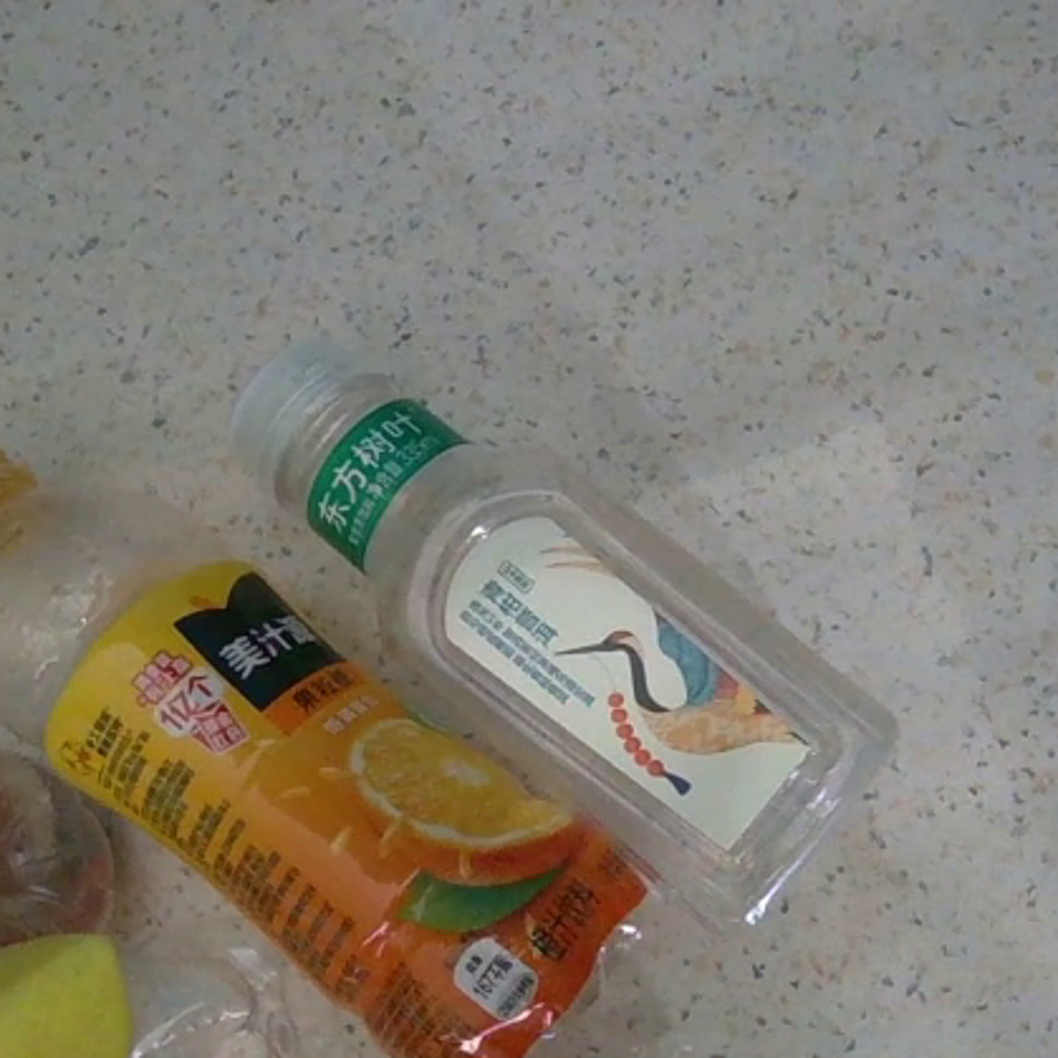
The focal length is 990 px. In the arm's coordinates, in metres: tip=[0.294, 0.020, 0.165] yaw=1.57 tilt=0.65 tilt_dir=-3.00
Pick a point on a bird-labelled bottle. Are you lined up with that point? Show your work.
Bird-labelled bottle: pixel (607, 688)
Going straight down, the gripper lands at: (665, 887)
Gap right in the image ≈ -0.010 m
Gap up in the image ≈ 0.038 m
Image right, in the arm's axes = (cos(yaw), sin(yaw)) = (cos(1.57), sin(1.57)) = (0.001, 1.000)
Image up, in the arm's axes = (-sin(yaw), cos(yaw)) = (-1.000, 0.001)
Move = gap right × image right + gap up × image up = -0.010 × (0.001, 1.000) + 0.038 × (-1.000, 0.001) = (-0.038, -0.010) m
Goal = tip + move = (0.294, 0.020) + (-0.038, -0.010) = (0.256, 0.010) m
Length of the move = √((-0.038)² + (-0.010)²) = 0.039 m
Lined up (within 0.02 m)? 0.039 ≥ 0.02, so no
